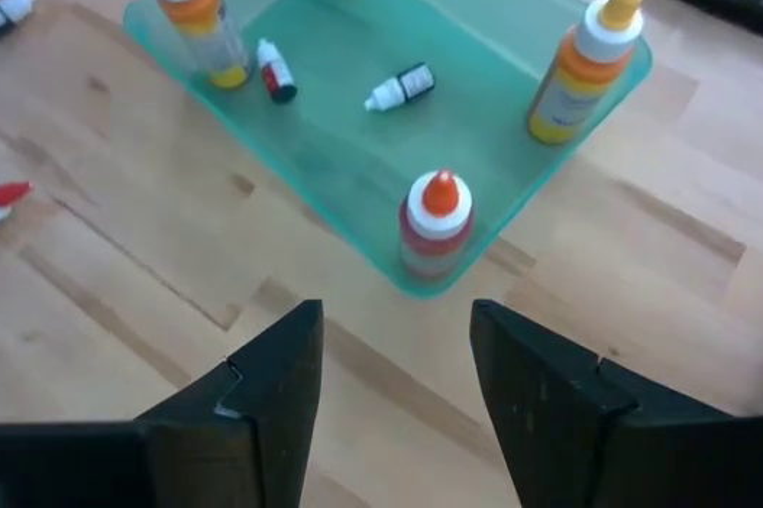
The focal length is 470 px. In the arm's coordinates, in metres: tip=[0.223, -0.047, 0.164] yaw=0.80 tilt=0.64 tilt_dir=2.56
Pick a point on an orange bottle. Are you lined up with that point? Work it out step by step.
Orange bottle: pixel (594, 49)
Where the gripper would land if it went straight down: (420, 355)
Offset right in the image ≈ 0.088 m
Offset up in the image ≈ 0.137 m
Image right, in the arm's axes = (cos(yaw), sin(yaw)) = (cos(0.80), sin(0.80)) = (0.697, 0.717)
Image up, in the arm's axes = (-sin(yaw), cos(yaw)) = (-0.717, 0.697)
Move = offset right × image right + offset up × image up = 0.088 × (0.697, 0.717) + 0.137 × (-0.717, 0.697) = (-0.037, 0.159) m
Target = tip + move = (0.223, -0.047) + (-0.037, 0.159) = (0.186, 0.112) m
Length of the move = √((-0.037)² + 0.159²) = 0.163 m
Lined up (within 0.02 m)? 0.163 ≥ 0.02, so no
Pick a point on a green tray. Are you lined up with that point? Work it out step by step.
Green tray: pixel (351, 32)
Where the gripper would land if it went straight down: (420, 355)
Offset right in the image ≈ -0.043 m
Offset up in the image ≈ 0.228 m
Image right, in the arm's axes = (cos(yaw), sin(yaw)) = (cos(0.80), sin(0.80)) = (0.697, 0.717)
Image up, in the arm's axes = (-sin(yaw), cos(yaw)) = (-0.717, 0.697)
Move = offset right × image right + offset up × image up = -0.043 × (0.697, 0.717) + 0.228 × (-0.717, 0.697) = (-0.193, 0.128) m
Target = tip + move = (0.223, -0.047) + (-0.193, 0.128) = (0.030, 0.081) m
Length of the move = √((-0.193)² + 0.128²) = 0.232 m
Lined up (within 0.02 m)? 0.232 ≥ 0.02, so no
